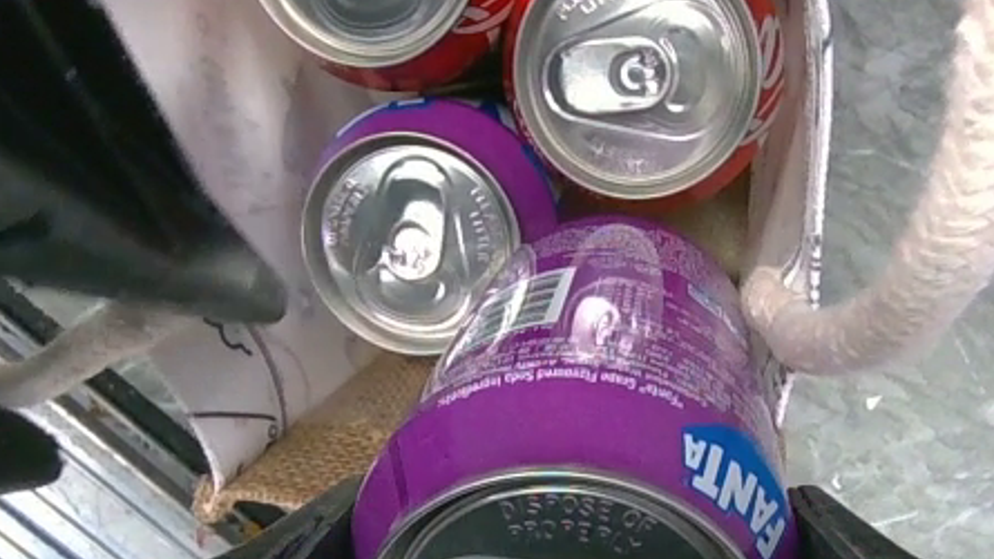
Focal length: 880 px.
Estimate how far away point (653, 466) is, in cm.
10.7
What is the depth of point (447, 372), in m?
0.128
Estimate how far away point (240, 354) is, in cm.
21.0
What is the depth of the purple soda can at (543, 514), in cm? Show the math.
Real size ≈ 5.8 cm
Edges: (353, 526), (787, 499)
Apparent size = √((787 − 353)² + (526 − 499)²) = 435 px
Depth = focal length × real size / apparent size = 880 × 5.8 / 435 = 11.7 cm
